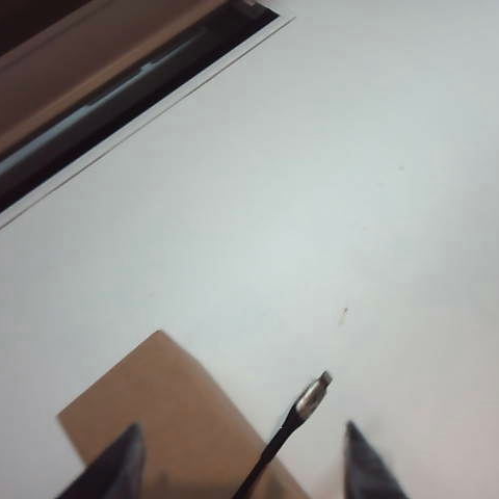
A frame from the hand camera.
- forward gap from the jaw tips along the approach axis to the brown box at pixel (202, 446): 8.7 centimetres.
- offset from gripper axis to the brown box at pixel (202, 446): 3.2 centimetres left / 11.1 centimetres down.
